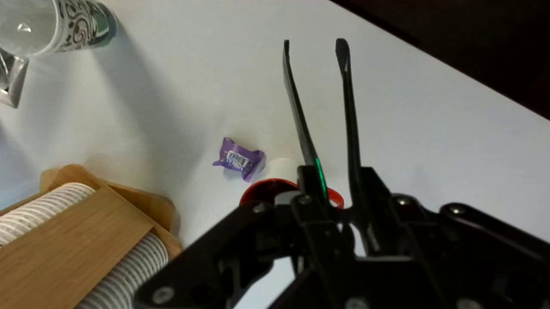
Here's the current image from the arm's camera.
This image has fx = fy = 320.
**Quick one: depth of the purple wrapper at (239, 159)?**
It's about 0.442 meters away.

**Could you estimate how far the cup at (281, 168) is from the camera?**
It's 0.420 meters away.

**Ranking pixel (421, 192) and pixel (74, 231) by distance from the camera, which comes out farther?**
It would be pixel (421, 192).

**Pixel (117, 296) is how far from the camera?**
0.374 meters.

